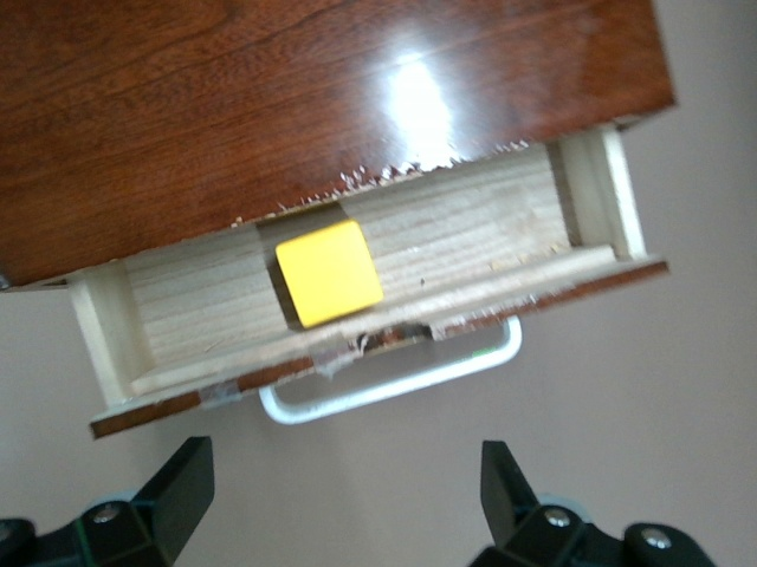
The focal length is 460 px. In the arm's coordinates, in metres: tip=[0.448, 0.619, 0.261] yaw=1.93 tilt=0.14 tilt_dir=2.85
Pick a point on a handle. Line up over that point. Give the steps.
Handle: at (392, 384)
Going straight down, the gripper lands at: (342, 349)
Error right in the image ≈ 0.028 m
Error up in the image ≈ -0.001 m
Image right, in the arm's axes = (cos(yaw), sin(yaw)) = (cos(1.93), sin(1.93)) = (-0.352, 0.936)
Image up, in the arm's axes = (-sin(yaw), cos(yaw)) = (-0.936, -0.352)
Move = error right × image right + error up × image up = 0.028 × (-0.352, 0.936) + (-0.001) × (-0.936, -0.352) = (-0.009, 0.027) m
Target = tip + move = (0.448, 0.619) + (-0.009, 0.027) = (0.439, 0.646) m
Distance to move = √((-0.009)² + 0.027²) = 0.028 m
Already lined up (within 0.02 m)? 0.028 ≥ 0.02, so no
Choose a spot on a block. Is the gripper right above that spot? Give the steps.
Block: at (330, 273)
Going straight down, the gripper lands at: (342, 349)
Error right in the image ≈ -0.008 m
Error up in the image ≈ 0.067 m
Image right, in the arm's axes = (cos(yaw), sin(yaw)) = (cos(1.93), sin(1.93)) = (-0.352, 0.936)
Image up, in the arm's axes = (-sin(yaw), cos(yaw)) = (-0.936, -0.352)
Move = error right × image right + error up × image up = -0.008 × (-0.352, 0.936) + 0.067 × (-0.936, -0.352) = (-0.060, -0.031) m
Target = tip + move = (0.448, 0.619) + (-0.060, -0.031) = (0.388, 0.588) m
Distance to move = √((-0.060)² + (-0.031)²) = 0.068 m
Lined up (within 0.02 m)? 0.068 ≥ 0.02, so no
